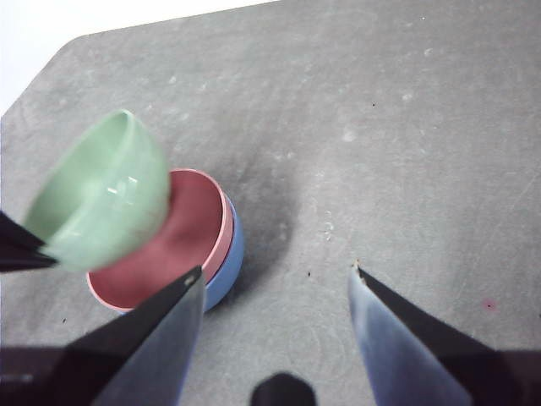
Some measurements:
Input: side-to-side offset of the red bowl located at (160, 250) from fingertips
No need to be exact.
Output: Looks like 13 centimeters to the left.
Input: What's the z-distance of the red bowl located at (160, 250) from the camera? No need to be exact.
Output: 42 centimeters.
Input: Is the green bowl located at (97, 198) rightward of where the gripper currently is?
Output: No.
Input: How far is the green bowl located at (97, 198) in front of your fingers, counting only the direction they point? No need to be exact.
Output: Roughly 14 centimeters.
